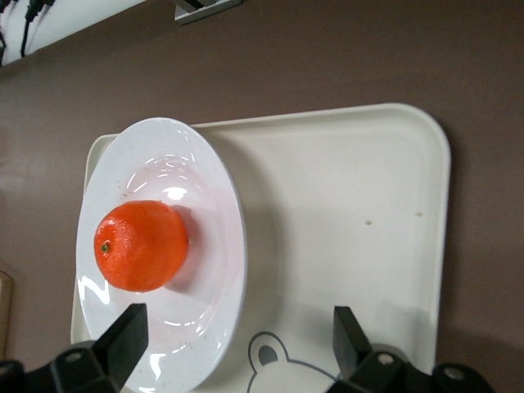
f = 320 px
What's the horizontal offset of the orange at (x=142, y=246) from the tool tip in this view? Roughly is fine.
Left by 0.08 m
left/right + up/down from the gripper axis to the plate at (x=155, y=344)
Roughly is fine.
Left by 0.09 m / down by 0.08 m
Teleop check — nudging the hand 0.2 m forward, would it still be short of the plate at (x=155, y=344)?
No
